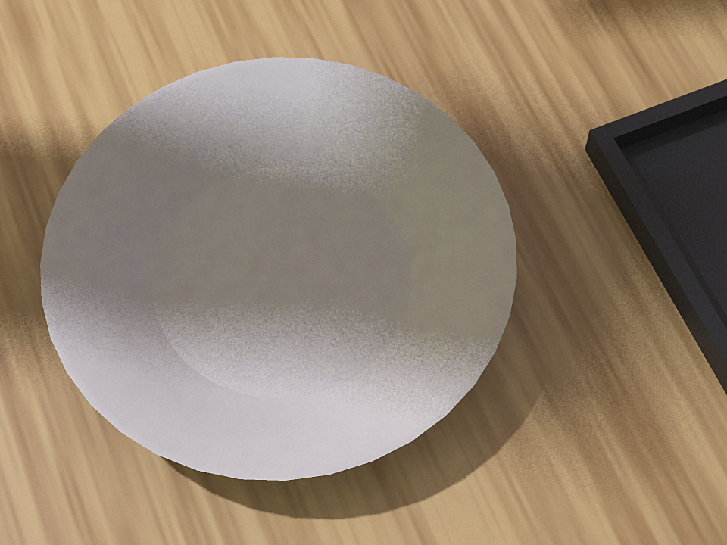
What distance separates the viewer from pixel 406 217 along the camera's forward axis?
0.52 metres

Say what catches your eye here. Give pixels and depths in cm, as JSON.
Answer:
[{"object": "plate", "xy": [278, 269], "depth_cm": 51.1}]

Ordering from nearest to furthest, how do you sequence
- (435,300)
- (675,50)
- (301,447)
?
1. (301,447)
2. (435,300)
3. (675,50)

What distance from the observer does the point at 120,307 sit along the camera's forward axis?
0.50m

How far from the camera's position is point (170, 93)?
1.718 feet

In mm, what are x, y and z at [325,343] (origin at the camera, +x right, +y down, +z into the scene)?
(-13, 25, 498)

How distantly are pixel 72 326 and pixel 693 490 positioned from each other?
21.6cm

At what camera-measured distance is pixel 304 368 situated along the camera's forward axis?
49.4cm

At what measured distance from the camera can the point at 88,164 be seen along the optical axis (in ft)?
1.68

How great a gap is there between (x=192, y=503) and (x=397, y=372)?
0.269 feet

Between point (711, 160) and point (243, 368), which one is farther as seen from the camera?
point (711, 160)

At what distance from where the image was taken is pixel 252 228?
0.52 meters

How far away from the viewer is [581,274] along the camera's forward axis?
0.51 metres

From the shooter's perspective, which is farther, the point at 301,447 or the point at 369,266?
the point at 369,266

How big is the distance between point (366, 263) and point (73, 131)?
0.13 m

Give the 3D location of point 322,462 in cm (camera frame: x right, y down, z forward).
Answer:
(-1.3, 6.1, 46.0)

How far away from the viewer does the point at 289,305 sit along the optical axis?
0.51 metres

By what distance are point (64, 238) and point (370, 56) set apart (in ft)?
0.47
